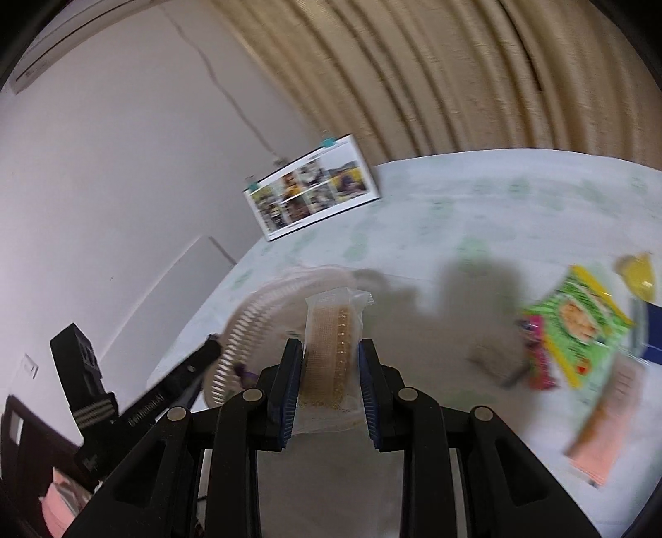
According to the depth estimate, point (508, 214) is 10.6in from the camera.
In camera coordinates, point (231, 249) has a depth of 40.8in.
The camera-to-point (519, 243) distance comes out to 9.1in.
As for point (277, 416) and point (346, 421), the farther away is point (346, 421).
